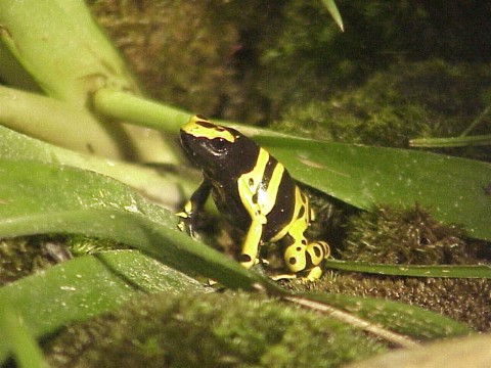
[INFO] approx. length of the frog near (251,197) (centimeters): 3
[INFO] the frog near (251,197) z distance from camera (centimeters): 16
